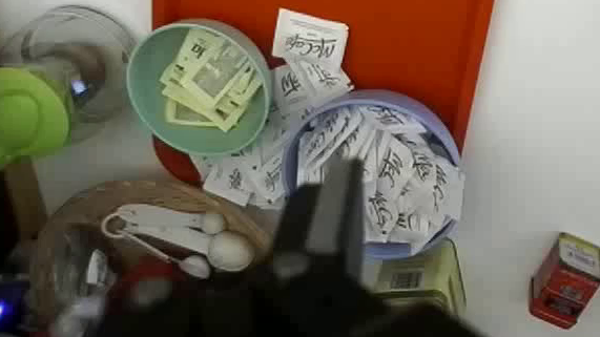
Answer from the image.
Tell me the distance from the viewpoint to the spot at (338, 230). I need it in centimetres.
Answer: 13.1 cm.
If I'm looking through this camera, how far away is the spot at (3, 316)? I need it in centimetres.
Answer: 87.8 cm.
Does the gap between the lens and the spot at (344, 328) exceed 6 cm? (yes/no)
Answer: Yes.
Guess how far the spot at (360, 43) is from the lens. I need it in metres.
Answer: 0.651 m.
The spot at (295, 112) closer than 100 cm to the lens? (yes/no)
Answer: Yes.
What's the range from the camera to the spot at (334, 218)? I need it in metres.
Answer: 0.134 m.
